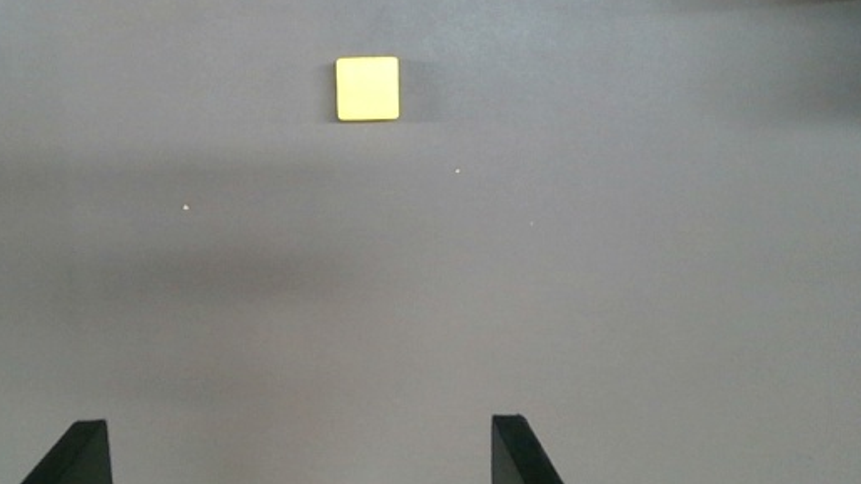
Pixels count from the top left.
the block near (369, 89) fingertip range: 38.7 cm.
